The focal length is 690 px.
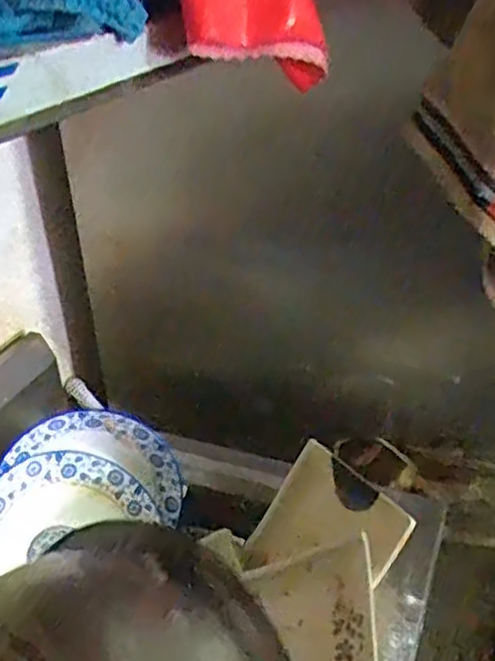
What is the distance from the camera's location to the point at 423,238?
2.440 ft

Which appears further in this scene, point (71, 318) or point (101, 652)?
point (71, 318)

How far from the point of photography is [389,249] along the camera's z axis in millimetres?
782

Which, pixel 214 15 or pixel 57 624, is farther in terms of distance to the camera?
pixel 214 15

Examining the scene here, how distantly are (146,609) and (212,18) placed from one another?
0.380m

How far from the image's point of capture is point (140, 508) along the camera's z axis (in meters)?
0.879

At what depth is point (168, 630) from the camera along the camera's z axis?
36.0 centimetres

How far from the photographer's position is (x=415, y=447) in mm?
983

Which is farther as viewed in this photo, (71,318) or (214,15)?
(71,318)

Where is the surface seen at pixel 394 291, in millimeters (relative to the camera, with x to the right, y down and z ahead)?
(176, -47, 840)

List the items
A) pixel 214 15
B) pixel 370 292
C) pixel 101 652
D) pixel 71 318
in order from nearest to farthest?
pixel 101 652
pixel 214 15
pixel 370 292
pixel 71 318

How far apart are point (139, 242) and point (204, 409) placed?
1.048 feet

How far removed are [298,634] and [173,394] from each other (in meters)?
0.504

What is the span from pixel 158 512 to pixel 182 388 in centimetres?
27.7

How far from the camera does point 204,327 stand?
3.392ft

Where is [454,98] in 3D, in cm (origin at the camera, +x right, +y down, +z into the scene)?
(19.4, -21.8, 66.6)

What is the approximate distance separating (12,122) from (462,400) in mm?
730

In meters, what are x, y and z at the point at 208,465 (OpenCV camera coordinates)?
(-0.054, 0.184, 0.937)

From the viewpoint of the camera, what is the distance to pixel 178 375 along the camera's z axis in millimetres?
1112

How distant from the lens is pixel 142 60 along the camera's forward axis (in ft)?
1.541

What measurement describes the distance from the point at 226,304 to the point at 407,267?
0.283m

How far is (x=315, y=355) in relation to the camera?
3.208 ft

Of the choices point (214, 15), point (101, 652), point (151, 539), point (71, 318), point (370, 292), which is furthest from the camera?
point (71, 318)
